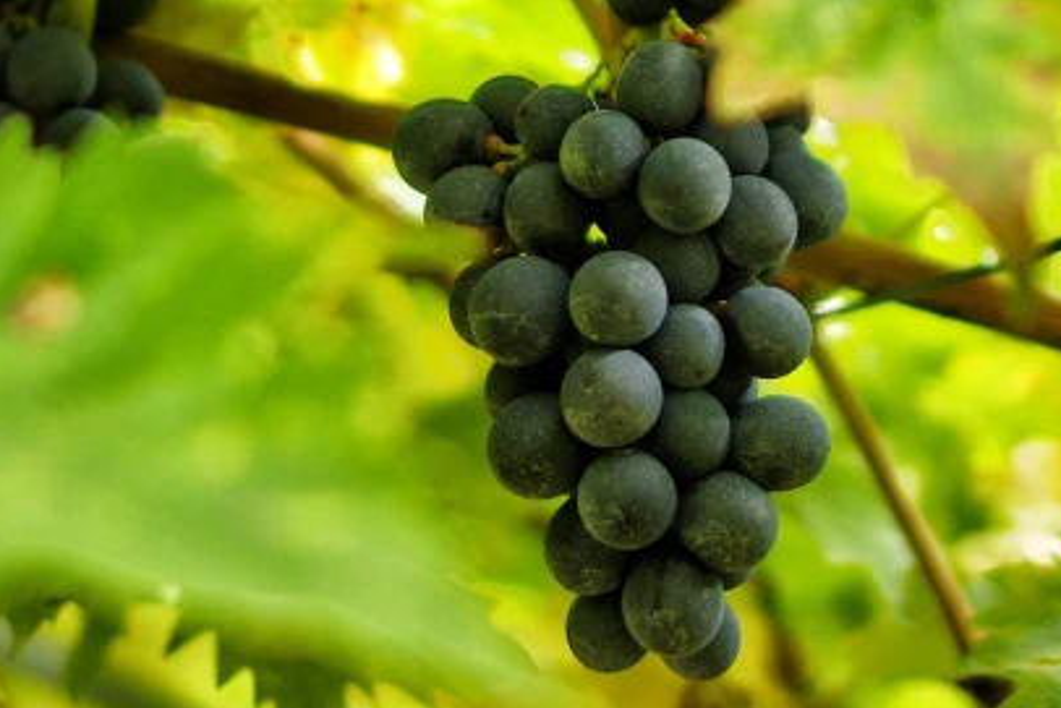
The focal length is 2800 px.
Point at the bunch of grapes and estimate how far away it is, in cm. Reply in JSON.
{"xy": [633, 333], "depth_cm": 45.8}
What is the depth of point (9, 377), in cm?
35.3
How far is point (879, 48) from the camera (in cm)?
42.2
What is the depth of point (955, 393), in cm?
76.1
